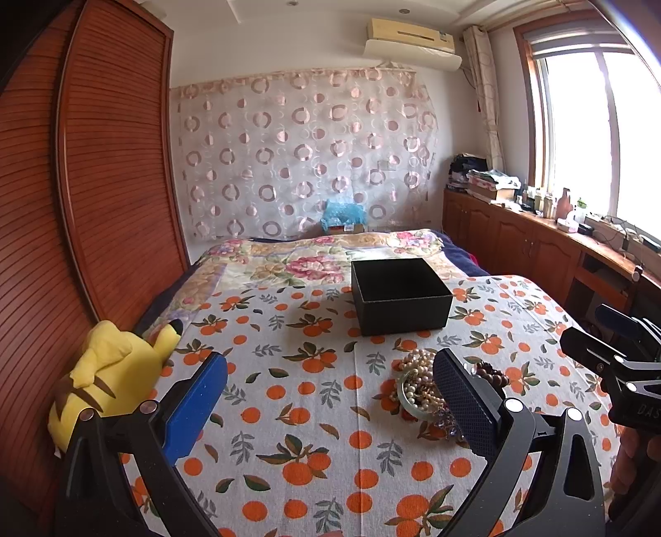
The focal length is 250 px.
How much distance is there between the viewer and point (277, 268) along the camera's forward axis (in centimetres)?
125.6

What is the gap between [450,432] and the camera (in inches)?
7.57

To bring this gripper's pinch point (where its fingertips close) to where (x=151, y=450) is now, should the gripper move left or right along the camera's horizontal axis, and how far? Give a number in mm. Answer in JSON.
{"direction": "left", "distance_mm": 47}

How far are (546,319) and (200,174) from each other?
7.803 ft

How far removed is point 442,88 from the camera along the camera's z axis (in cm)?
169.4

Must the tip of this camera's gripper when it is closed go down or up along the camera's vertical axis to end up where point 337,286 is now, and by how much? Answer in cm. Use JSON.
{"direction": "up", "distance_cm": 2.6}

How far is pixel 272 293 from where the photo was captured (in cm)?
45.4

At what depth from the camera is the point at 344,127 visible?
6.055 ft

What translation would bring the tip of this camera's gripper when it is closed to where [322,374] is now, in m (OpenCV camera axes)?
(-0.010, 0.075, 0.156)

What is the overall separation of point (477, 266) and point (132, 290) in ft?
5.243

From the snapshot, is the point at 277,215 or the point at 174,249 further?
the point at 277,215

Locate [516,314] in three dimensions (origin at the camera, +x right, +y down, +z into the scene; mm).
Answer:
(322, 57, 352)

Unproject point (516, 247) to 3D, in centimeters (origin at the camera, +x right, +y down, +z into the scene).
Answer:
(122.4, -22.4, 134.0)

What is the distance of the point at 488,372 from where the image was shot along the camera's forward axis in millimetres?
234

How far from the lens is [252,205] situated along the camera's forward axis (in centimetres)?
205.9

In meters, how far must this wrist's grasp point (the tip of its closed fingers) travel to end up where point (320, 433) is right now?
0.141

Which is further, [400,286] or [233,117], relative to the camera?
[233,117]

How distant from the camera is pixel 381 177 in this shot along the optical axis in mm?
2063

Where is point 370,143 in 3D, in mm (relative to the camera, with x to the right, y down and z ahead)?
(340, -1170, 1922)

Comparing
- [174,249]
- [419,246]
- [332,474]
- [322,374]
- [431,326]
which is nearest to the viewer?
[332,474]

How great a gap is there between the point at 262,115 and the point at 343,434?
2.207 meters

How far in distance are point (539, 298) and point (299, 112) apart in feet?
6.817

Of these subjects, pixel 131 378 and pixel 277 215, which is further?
pixel 277 215

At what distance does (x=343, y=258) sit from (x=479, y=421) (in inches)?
50.23

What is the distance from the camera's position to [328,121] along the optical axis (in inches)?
71.26

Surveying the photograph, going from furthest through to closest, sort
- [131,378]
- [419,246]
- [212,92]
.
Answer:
[212,92]
[419,246]
[131,378]

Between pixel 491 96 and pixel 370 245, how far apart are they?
181.9 cm
